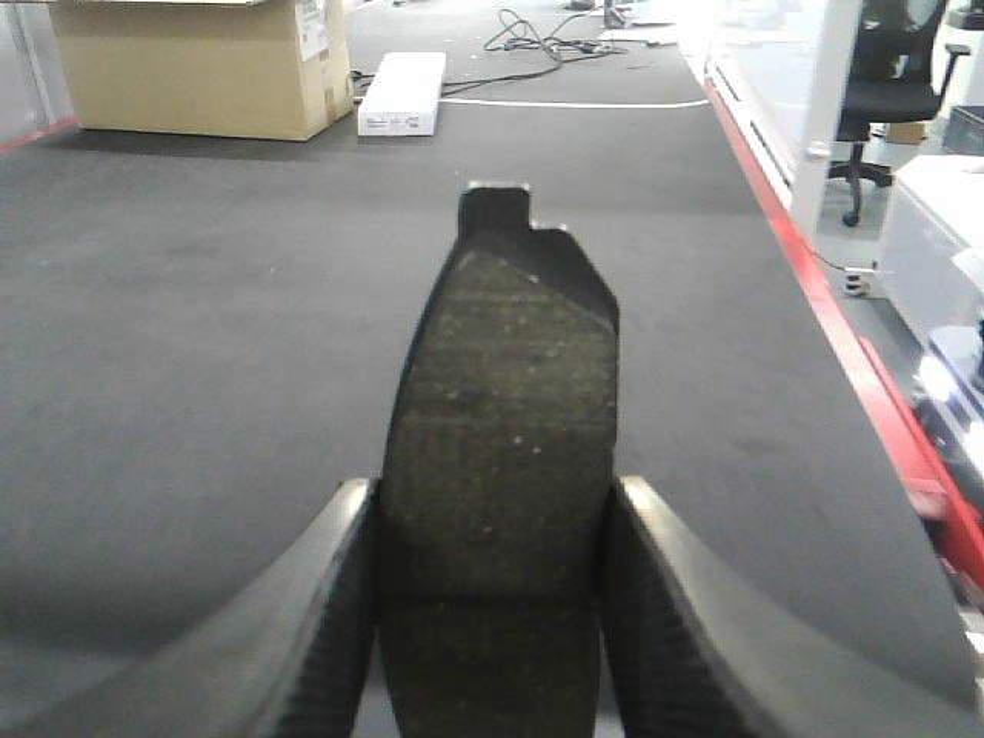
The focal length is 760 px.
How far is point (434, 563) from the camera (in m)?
0.12
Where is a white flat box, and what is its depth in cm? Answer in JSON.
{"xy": [402, 93], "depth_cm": 144.6}
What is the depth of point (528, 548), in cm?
12.2
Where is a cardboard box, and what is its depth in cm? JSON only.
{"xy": [192, 69], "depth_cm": 130.3}
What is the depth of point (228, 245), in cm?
94.2
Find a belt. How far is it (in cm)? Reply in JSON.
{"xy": [202, 308], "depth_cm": 79.8}
